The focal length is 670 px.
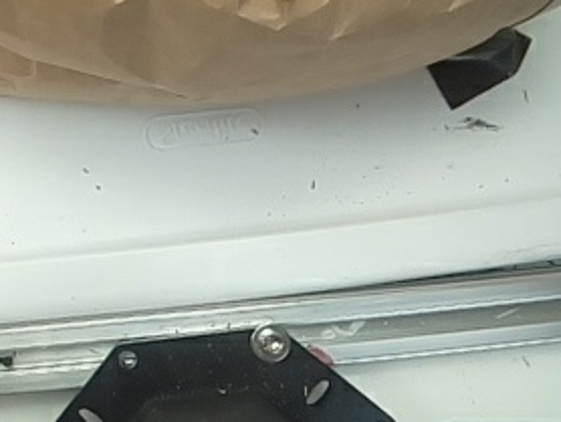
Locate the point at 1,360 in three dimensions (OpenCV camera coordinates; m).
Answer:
(-0.115, 0.062, 0.261)

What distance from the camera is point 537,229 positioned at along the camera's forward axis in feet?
1.022

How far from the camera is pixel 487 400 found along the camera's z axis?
305mm

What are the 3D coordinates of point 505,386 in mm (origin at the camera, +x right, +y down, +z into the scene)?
(98, 76, 307)

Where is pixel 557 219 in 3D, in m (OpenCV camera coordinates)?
(0.120, 0.004, 0.314)

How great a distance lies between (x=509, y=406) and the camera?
12.06 inches

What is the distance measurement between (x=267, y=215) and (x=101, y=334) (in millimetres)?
86

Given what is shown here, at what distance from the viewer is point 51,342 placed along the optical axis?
26.4 centimetres

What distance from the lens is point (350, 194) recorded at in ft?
0.981

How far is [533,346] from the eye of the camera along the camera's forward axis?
12.27 inches

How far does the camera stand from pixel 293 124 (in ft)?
0.973

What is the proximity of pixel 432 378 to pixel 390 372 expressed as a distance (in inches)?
0.74

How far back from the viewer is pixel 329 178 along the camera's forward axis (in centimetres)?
29.8

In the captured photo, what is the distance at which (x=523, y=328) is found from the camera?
1.017 ft
